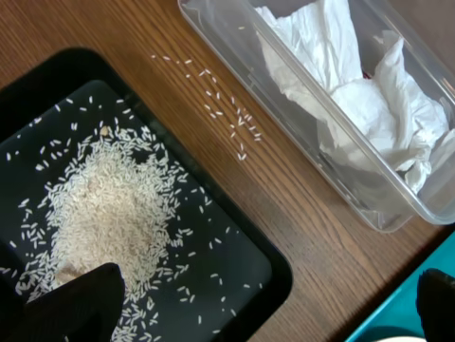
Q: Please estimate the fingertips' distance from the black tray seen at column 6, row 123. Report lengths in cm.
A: 29.8 cm
